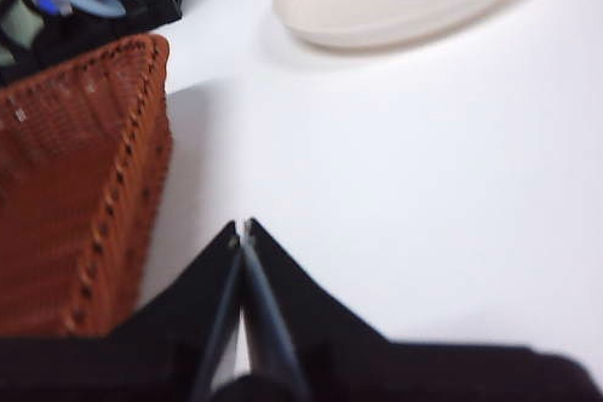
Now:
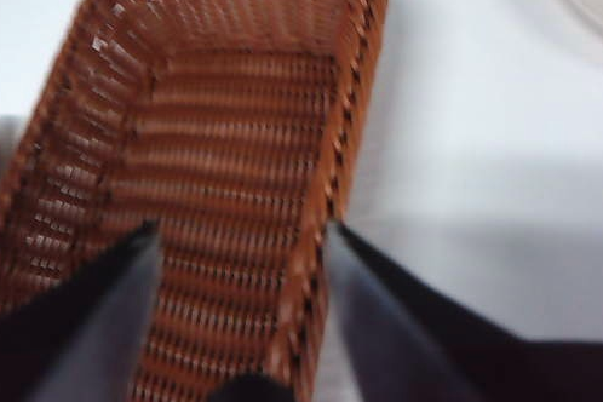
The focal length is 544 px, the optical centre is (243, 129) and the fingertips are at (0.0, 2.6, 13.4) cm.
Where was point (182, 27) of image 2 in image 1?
[25, 145]
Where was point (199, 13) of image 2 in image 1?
[38, 126]
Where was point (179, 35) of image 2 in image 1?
[23, 154]
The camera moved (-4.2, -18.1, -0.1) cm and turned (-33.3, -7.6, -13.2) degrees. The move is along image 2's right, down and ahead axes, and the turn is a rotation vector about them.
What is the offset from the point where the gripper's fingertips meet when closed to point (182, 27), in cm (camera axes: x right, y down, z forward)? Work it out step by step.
Match in image 1: (25, 145)
Lens distortion: small
With the camera's turn undone = (25, 145) rotated by (33.3, 7.6, 13.2) degrees = (115, -250)
Parallax in y = -250 - 27 = -277 px
Pixels from centre = -250 - 129 = -379 px
Depth = (focal length * move down - pixels from centre * move ahead) / parallax = (544 * (-18.1) - (-379) * (-0.1)) / (-277) = (-9846.4 - 37.9) / (-277) = -9884.3 / (-277) = 35.7 cm
Right of the camera = (x - centre x) * depth / focal length = (182 - 243) * 35.7 / 544 = -4.0 cm
Down from the camera = (y - centre y) * depth / focal length = (27 - 129) * 35.7 / 544 = -6.7 cm
From the fingertips = (right, down, depth) - fingertips = (-4.0, -6.7, 35.7) - (0.0, 2.6, 13.4) = (-4.0, -9.3, 22.3) cm
Between the fingers? no
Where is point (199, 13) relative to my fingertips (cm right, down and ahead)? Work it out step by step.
Match in image 1: (38, 126)
Lens distortion: small
With the camera's turn undone = (38, 126) rotated by (33.3, 7.6, 13.2) degrees = (131, -274)
Parallax in y = -274 - 13 = -287 px
Pixels from centre = -274 - 129 = -403 px
Depth = (focal length * move down - pixels from centre * move ahead) / parallax = (544 * (-18.1) - (-403) * (-0.1)) / (-287) = (-9846.4 - 40.3) / (-287) = -9886.7 / (-287) = 34.4 cm
Right of the camera = (x - centre x) * depth / focal length = (199 - 243) * 34.4 / 544 = -2.8 cm
Down from the camera = (y - centre y) * depth / focal length = (13 - 129) * 34.4 / 544 = -7.3 cm
From the fingertips = (right, down, depth) - fingertips = (-2.8, -7.3, 34.4) - (0.0, 2.6, 13.4) = (-2.8, -9.9, 21.0) cm
Between the fingers? no
